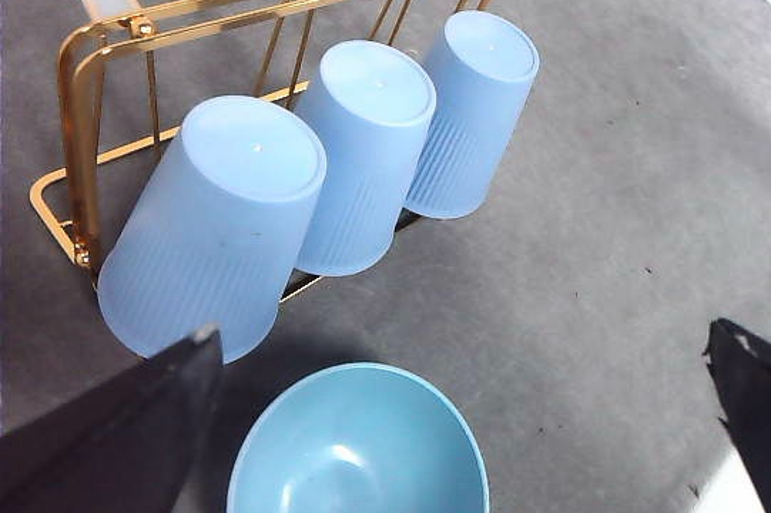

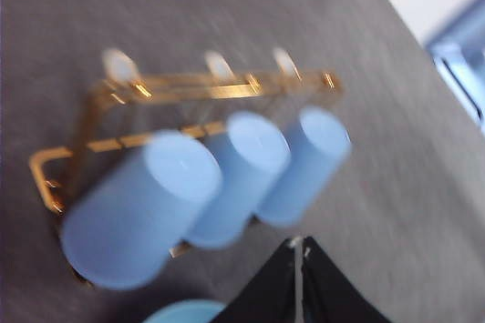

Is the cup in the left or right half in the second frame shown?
Left.
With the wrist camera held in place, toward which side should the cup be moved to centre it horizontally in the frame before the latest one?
Right.
